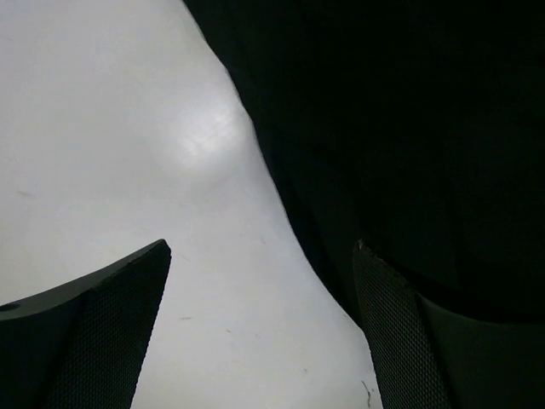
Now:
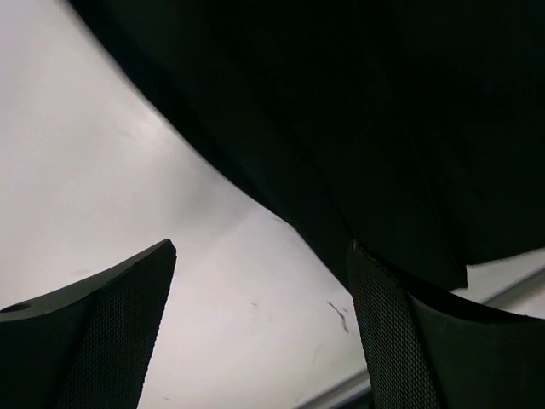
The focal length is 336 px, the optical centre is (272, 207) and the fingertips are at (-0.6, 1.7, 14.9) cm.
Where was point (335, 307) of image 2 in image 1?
[366, 386]
